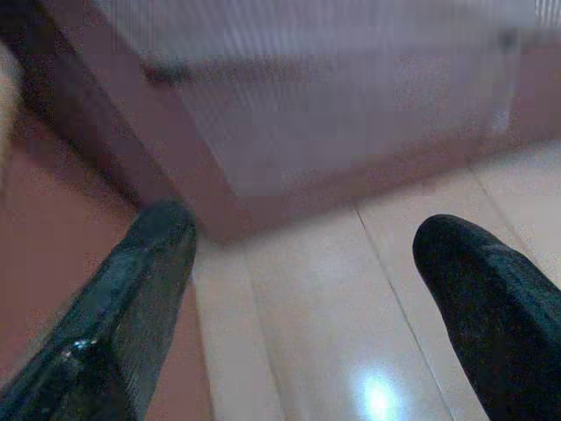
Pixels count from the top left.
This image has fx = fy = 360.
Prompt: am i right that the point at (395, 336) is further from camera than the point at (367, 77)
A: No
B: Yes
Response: B

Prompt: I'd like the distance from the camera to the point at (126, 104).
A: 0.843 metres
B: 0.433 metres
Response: B

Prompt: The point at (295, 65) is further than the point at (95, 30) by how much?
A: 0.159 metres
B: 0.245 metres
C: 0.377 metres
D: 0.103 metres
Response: D

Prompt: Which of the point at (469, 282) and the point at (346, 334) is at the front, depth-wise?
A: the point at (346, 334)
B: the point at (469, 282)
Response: B

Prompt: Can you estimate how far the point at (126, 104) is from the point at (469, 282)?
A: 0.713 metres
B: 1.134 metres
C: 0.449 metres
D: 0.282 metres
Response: C

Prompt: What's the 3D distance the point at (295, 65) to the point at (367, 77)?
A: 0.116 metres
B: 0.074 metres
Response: A

